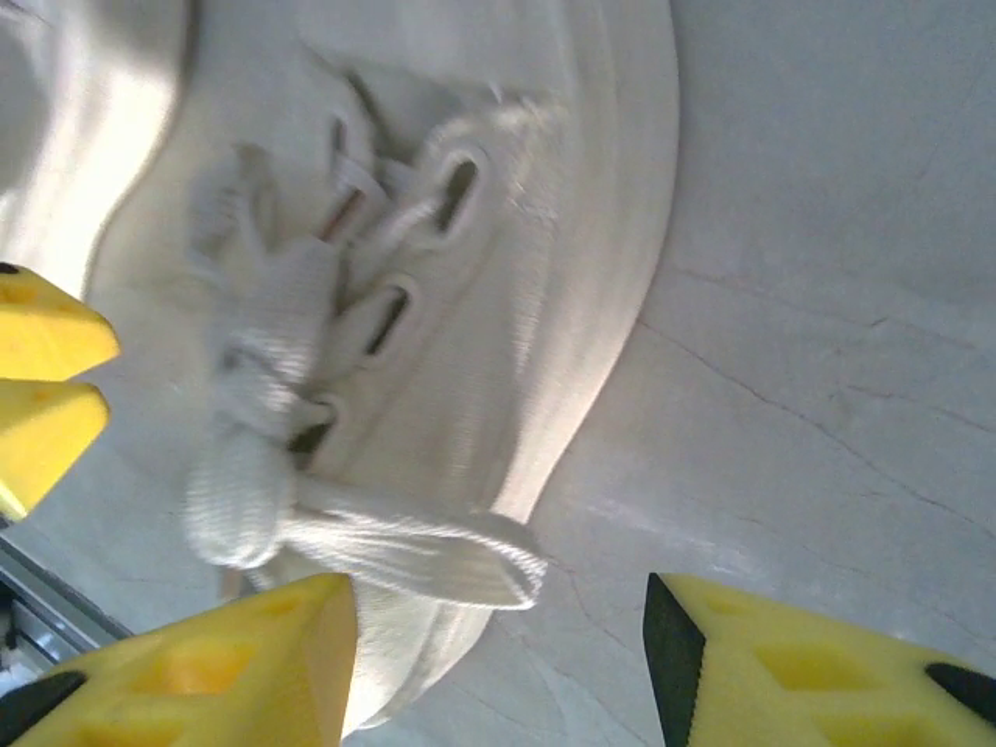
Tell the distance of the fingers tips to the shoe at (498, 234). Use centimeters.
That's about 7.7 cm.

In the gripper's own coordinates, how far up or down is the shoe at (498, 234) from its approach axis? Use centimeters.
The gripper should go 4.1 cm up.

